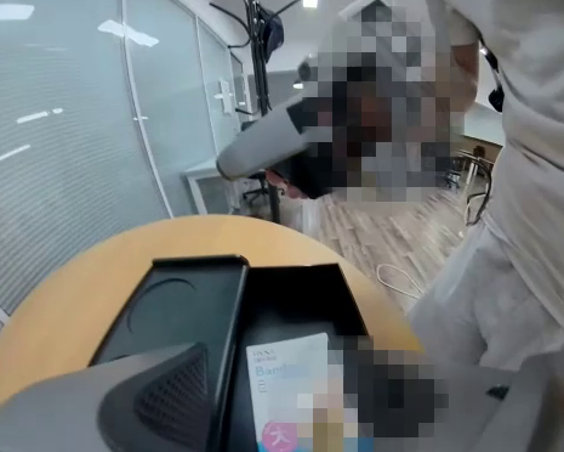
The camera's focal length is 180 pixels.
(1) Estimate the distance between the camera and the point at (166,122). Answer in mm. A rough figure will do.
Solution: 1167
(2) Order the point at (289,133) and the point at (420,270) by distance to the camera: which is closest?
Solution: point at (289,133)
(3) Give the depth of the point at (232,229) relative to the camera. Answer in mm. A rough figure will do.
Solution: 461
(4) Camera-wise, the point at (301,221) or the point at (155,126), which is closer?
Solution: point at (155,126)
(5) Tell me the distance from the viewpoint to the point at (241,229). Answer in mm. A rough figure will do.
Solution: 457
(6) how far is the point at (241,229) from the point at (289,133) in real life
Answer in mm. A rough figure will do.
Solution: 350
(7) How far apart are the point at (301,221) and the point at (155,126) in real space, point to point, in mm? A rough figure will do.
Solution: 1655
